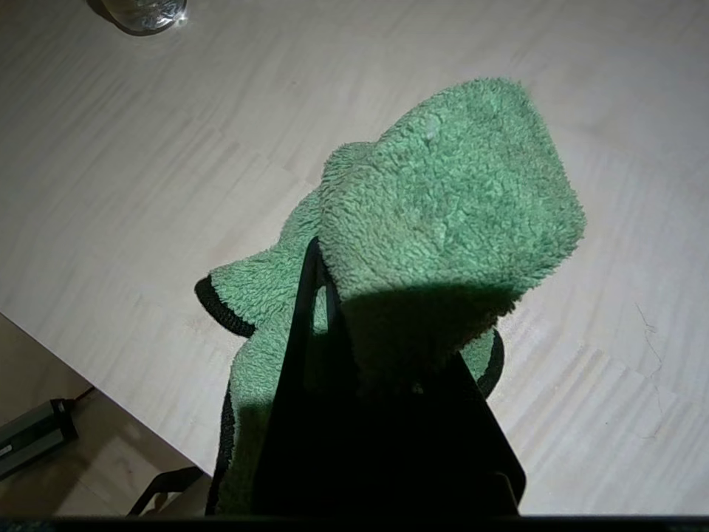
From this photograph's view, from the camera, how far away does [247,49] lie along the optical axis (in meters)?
0.382

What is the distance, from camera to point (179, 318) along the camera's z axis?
1.089 feet

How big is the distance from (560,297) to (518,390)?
0.067 m

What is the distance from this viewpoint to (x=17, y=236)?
35.6cm

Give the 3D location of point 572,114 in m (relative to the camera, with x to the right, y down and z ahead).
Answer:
(0.155, -0.109, 0.352)

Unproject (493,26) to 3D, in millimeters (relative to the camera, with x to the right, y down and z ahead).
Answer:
(106, -185, 374)

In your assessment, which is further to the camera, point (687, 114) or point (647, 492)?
point (687, 114)

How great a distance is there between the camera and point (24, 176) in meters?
0.367

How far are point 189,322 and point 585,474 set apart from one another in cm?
27.2

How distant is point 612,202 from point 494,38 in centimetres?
15.2

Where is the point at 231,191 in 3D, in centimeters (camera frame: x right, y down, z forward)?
(-9.3, -5.6, 35.2)

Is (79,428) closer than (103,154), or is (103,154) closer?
(103,154)

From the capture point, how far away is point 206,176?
35.7 cm

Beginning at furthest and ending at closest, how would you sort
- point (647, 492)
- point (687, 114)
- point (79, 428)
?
point (79, 428)
point (687, 114)
point (647, 492)

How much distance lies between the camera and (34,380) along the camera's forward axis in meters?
1.096

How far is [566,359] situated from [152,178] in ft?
1.053

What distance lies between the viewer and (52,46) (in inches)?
15.55

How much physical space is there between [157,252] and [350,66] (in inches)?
8.09

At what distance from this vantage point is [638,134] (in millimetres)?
346

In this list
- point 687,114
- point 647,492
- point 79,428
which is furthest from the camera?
point 79,428

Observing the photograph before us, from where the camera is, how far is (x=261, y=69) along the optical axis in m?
0.377

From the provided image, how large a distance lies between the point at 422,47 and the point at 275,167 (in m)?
0.148
